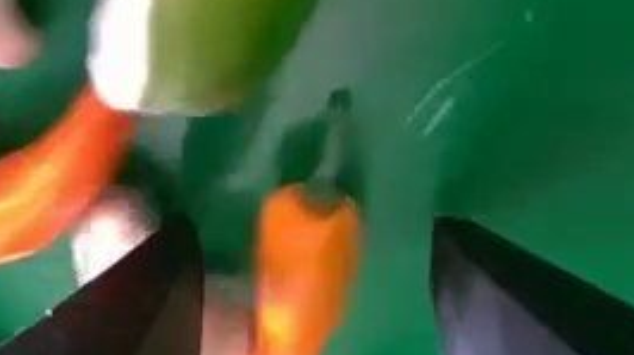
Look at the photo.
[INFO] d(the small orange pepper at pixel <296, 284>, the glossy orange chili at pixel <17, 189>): 1.6in.
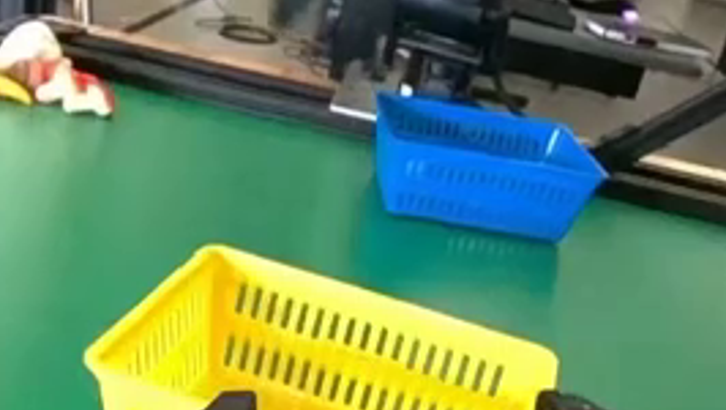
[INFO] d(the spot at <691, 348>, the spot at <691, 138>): 15.1in.
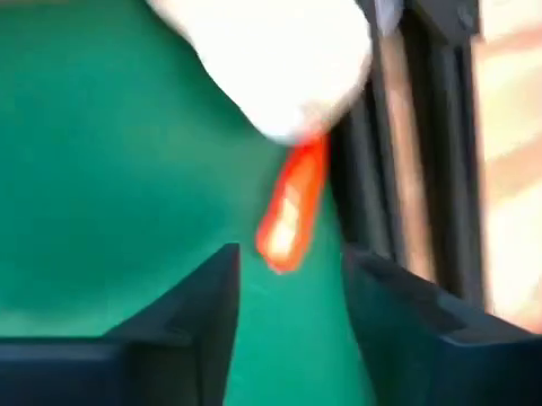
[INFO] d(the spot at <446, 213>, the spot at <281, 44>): 5.2in.
